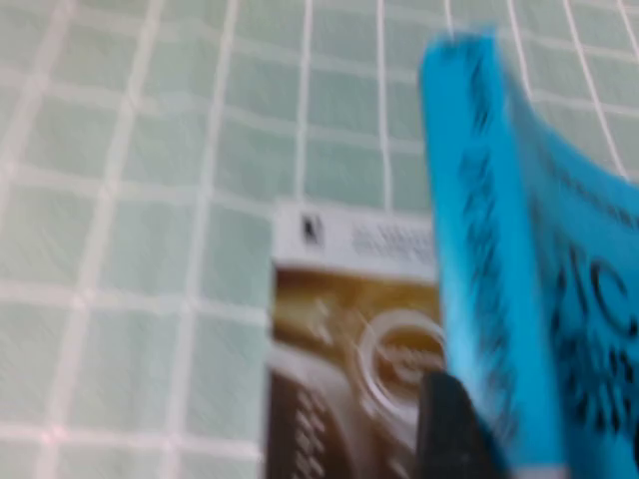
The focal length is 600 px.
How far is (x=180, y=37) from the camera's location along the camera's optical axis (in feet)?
1.022

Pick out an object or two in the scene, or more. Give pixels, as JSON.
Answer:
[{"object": "cyan book", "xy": [519, 248]}]

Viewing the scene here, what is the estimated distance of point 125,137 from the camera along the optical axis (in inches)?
10.60

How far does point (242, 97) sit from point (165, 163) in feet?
0.190

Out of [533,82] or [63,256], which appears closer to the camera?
[63,256]

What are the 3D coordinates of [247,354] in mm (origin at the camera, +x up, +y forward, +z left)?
(-39, 220, 24)

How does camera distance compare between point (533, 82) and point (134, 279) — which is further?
point (533, 82)

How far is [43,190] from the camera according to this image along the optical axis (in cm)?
24.8

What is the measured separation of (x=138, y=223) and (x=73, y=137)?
5.3 centimetres

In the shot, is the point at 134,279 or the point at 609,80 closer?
the point at 134,279

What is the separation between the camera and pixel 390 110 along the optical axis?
0.315m

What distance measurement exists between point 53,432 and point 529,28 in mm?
345

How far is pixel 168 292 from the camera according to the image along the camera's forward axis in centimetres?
23.3

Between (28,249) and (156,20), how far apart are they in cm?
14.8

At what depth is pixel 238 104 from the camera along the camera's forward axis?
296 mm

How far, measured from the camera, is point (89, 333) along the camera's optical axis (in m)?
0.220

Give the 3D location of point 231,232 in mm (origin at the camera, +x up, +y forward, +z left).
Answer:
(6, 252, 34)

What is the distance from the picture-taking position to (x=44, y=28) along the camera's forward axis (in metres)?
0.299
